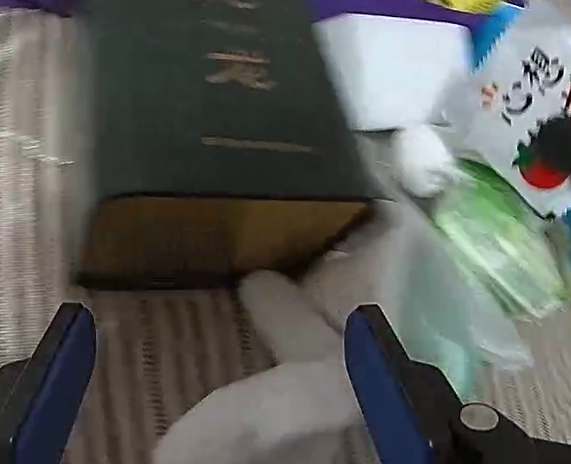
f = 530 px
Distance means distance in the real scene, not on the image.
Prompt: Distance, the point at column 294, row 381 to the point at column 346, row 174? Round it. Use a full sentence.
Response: The point at column 294, row 381 and the point at column 346, row 174 sit about 6 cm from each other.

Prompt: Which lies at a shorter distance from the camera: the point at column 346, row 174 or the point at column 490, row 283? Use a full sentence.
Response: The point at column 346, row 174 and the point at column 490, row 283 differ in depth, and the closer of them is the point at column 346, row 174.

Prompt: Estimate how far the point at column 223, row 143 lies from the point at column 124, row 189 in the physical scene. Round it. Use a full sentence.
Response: Measured in 3D, the distance from the point at column 124, row 189 to the point at column 223, row 143 is 3 cm.

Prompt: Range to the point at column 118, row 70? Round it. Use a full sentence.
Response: The distance from the camera to the point at column 118, row 70 comes out to 12 cm.

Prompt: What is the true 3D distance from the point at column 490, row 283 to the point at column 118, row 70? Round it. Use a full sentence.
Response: The Euclidean distance from the point at column 490, row 283 to the point at column 118, row 70 measures 17 cm.

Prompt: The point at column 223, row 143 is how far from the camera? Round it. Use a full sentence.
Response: In camera coordinates, the point at column 223, row 143 has a depth of 12 cm.

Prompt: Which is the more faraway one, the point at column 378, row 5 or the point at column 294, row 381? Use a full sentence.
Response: From the camera's viewpoint, the farther of the point at column 378, row 5 and the point at column 294, row 381 is the point at column 378, row 5.

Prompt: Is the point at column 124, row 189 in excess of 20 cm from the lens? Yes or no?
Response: No

